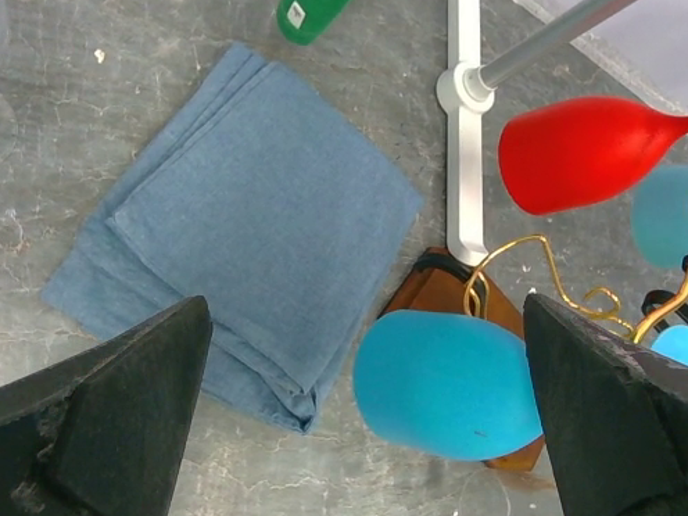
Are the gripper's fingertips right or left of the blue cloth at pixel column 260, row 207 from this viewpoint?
right
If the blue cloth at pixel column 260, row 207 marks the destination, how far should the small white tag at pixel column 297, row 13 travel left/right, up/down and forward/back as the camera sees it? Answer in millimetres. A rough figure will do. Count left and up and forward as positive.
(34, -129, 47)
